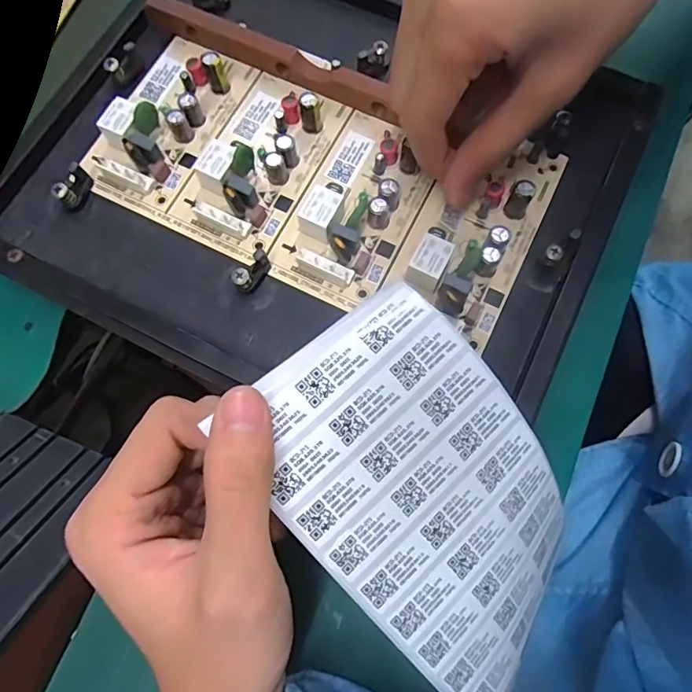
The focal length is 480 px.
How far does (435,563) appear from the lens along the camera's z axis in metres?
0.181

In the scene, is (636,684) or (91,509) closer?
(91,509)

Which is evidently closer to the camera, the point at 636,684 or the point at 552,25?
the point at 552,25

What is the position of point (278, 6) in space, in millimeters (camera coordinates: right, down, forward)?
(-40, -201, 283)

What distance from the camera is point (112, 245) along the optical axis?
0.767ft

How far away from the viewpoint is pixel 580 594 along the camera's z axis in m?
0.345

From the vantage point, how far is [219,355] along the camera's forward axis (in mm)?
209

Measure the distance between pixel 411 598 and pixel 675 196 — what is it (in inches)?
47.16

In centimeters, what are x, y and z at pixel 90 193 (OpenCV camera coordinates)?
(-12.8, -7.7, 23.9)

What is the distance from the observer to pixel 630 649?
28.4 cm

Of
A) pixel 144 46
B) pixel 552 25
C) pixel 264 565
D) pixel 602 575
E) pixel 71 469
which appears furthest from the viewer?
pixel 602 575

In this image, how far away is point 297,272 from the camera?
228mm

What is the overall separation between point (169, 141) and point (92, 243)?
0.216 feet

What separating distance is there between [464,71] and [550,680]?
0.421 m

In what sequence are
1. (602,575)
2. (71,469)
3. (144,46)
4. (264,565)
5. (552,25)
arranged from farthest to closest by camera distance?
(602,575) > (144,46) > (71,469) > (552,25) > (264,565)

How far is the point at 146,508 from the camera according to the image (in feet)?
0.515

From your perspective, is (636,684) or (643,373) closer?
(636,684)

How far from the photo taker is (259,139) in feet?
0.813

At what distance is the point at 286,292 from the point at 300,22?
0.585 feet

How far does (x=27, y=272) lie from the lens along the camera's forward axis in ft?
0.745

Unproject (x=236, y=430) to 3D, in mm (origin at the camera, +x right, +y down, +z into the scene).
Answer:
(-35, 27, 152)

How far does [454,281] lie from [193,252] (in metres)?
0.125

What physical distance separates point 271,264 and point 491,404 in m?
0.119
